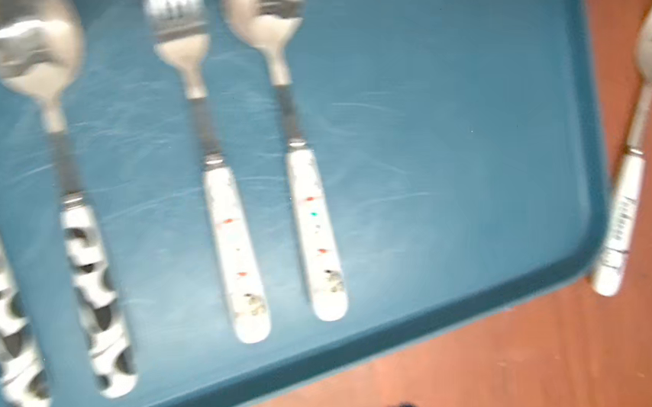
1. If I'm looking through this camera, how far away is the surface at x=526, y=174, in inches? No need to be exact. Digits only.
12
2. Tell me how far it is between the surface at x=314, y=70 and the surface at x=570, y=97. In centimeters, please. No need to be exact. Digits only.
15
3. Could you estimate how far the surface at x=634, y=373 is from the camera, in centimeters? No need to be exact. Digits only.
36
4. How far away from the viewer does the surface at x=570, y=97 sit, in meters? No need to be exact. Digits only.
0.30
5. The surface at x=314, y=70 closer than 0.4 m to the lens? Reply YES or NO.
YES
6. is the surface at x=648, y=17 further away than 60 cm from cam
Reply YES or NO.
NO
